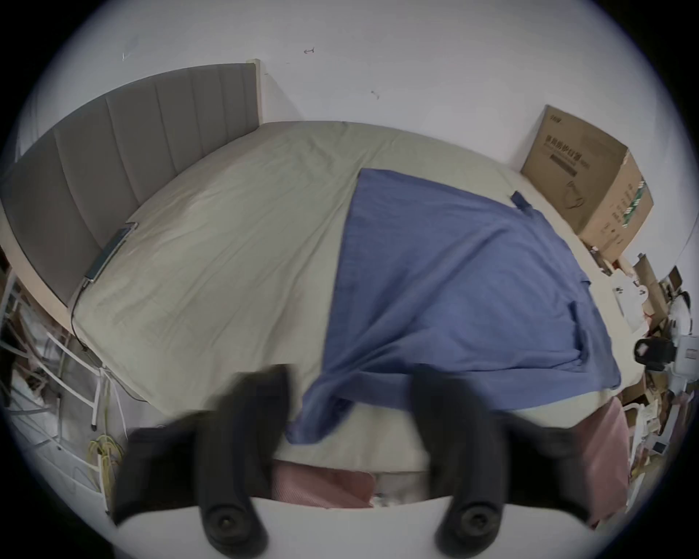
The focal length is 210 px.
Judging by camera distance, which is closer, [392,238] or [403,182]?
[392,238]

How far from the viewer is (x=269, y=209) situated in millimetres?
310

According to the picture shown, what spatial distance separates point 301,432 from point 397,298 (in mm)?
161

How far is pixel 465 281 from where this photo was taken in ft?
0.816

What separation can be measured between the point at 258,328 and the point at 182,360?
94mm

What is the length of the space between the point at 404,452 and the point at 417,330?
0.116m

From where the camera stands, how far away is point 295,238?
272 mm

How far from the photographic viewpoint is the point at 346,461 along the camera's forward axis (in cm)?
12.1

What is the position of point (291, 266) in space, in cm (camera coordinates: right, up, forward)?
(-7.0, 1.7, 24.1)

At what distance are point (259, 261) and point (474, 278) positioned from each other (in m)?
0.287

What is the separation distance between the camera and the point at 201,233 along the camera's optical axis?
268 mm

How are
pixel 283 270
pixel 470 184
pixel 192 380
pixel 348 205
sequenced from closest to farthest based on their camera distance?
pixel 192 380 → pixel 283 270 → pixel 348 205 → pixel 470 184

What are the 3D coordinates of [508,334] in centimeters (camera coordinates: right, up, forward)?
(19.4, -6.6, 19.9)

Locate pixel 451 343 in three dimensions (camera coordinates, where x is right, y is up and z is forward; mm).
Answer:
(104, -64, 189)

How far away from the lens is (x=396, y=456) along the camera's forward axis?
12.5 cm

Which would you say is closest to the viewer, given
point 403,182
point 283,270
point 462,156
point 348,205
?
point 283,270

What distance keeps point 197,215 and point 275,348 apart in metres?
0.297

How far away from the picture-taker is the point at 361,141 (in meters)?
0.594

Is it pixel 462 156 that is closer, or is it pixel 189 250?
pixel 189 250

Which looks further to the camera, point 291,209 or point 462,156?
point 462,156

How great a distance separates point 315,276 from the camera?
0.236 metres

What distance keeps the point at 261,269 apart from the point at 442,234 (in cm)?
27.4

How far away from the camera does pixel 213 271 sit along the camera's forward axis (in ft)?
0.743
